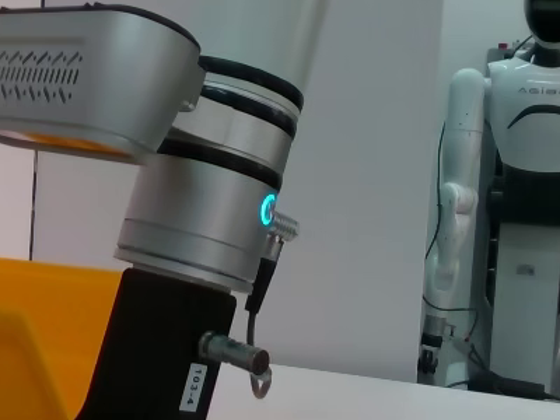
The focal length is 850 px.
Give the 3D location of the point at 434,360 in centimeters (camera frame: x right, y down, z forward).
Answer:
(41.8, 40.8, 234.1)

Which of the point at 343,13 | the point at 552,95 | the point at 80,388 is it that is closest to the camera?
the point at 80,388

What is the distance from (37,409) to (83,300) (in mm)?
136

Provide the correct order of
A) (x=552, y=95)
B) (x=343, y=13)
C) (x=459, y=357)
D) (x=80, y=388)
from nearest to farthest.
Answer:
(x=80, y=388) < (x=343, y=13) < (x=552, y=95) < (x=459, y=357)

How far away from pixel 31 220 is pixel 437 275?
1.545 m

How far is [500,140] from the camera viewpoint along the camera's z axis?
224.0 centimetres

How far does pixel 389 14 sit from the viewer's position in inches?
31.01

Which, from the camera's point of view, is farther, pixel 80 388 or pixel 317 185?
pixel 317 185

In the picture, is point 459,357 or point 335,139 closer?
point 335,139

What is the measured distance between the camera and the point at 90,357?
1.841 ft

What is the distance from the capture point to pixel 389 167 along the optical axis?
0.801m

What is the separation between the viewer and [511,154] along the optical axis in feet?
7.346

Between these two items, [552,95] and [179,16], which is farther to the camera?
[552,95]

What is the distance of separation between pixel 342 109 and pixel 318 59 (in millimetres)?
53

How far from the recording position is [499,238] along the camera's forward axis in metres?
2.383

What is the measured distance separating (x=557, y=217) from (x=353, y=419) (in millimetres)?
1750

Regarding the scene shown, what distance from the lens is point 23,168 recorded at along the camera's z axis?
2.780ft

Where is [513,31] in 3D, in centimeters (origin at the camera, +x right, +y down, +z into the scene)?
(65.9, -50.7, 243.1)

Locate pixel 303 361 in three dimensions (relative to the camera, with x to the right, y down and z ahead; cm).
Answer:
(2.2, 14.7, 82.9)

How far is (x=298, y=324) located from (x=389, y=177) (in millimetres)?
167

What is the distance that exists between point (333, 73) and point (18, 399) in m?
0.468

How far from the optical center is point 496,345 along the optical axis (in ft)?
7.923

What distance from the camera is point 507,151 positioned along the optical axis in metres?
2.241
